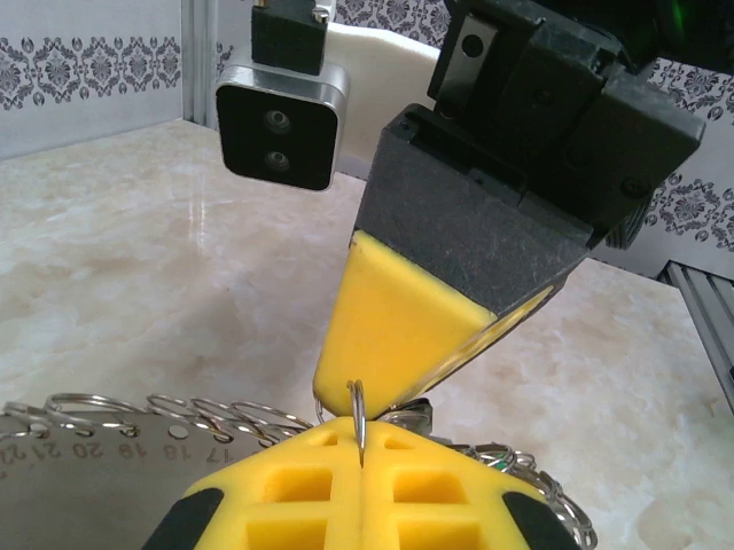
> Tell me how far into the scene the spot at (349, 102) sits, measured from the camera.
0.153 meters.
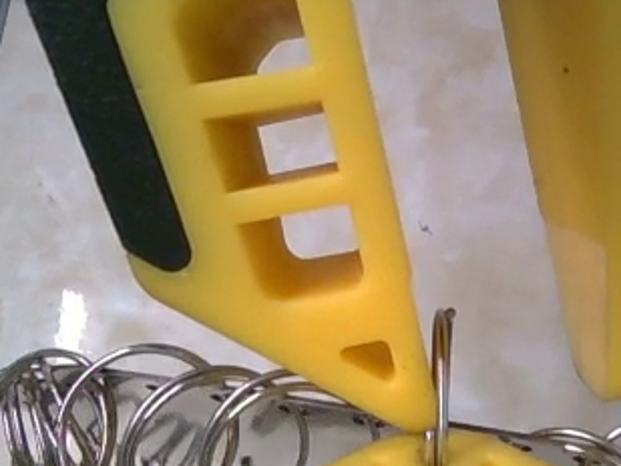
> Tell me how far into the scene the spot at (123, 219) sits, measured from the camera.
0.078 meters.
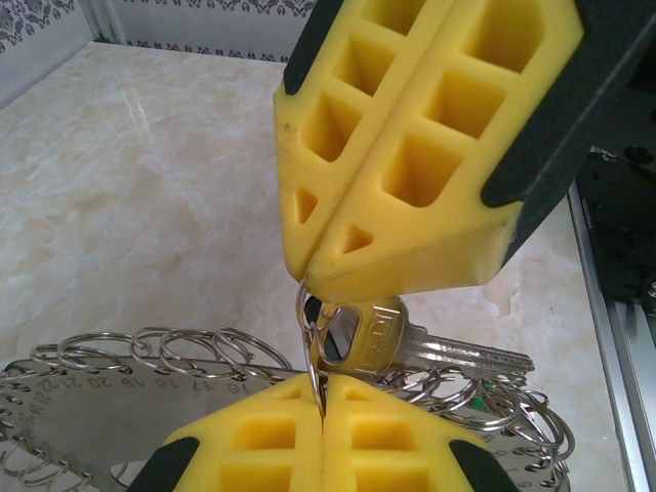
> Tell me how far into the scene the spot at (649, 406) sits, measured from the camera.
0.282 meters.
